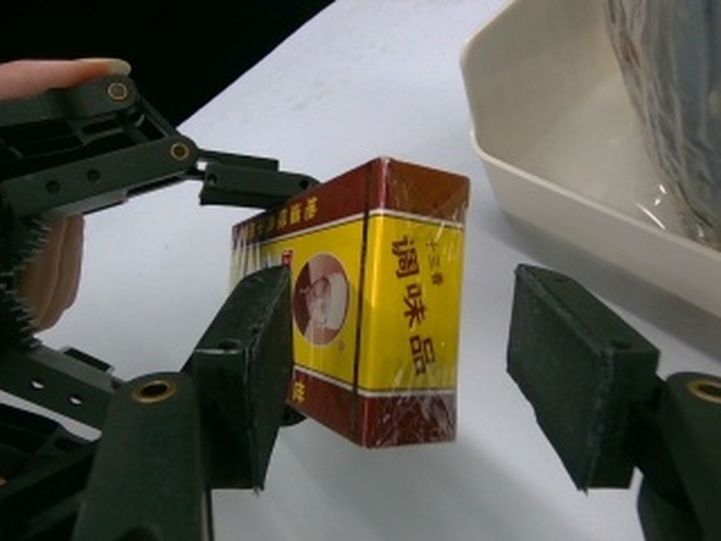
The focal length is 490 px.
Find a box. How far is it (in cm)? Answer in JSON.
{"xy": [370, 327], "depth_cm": 9.7}
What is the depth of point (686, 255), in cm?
17.5
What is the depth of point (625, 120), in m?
0.276
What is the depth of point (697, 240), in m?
0.186
